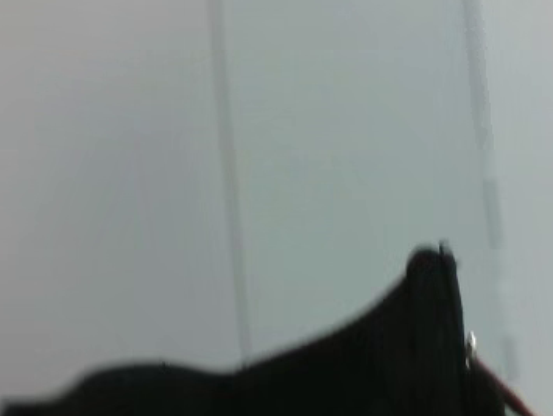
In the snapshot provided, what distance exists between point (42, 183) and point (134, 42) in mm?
128

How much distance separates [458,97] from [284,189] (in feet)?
0.919

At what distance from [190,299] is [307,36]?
25.5 centimetres

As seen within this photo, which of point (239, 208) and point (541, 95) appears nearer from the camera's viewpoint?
point (239, 208)

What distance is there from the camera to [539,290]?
0.969 m

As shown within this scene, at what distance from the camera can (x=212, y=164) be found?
27.56 inches

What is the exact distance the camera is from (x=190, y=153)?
684 millimetres

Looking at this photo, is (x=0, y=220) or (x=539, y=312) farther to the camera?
(x=539, y=312)

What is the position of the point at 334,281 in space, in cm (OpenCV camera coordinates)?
(4.8, 6.1, 78.7)

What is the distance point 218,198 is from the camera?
701 millimetres

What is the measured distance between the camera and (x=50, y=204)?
592 mm

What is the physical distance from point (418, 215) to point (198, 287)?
283 mm

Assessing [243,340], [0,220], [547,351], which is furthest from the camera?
[547,351]

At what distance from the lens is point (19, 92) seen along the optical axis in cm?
58.3

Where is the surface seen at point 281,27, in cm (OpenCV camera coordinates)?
(0.4, -14.6, 76.9)

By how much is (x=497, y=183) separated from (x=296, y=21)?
319 millimetres

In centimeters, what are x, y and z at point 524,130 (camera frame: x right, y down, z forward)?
(24.9, -7.8, 97.9)

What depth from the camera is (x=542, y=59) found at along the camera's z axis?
97.0cm

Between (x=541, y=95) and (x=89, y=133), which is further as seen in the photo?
(x=541, y=95)

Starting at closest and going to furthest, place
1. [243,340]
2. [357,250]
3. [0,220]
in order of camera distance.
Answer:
1. [0,220]
2. [243,340]
3. [357,250]

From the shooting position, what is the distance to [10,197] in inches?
22.49

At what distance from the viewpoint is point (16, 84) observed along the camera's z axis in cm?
58.3

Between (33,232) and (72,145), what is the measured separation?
6.5 centimetres
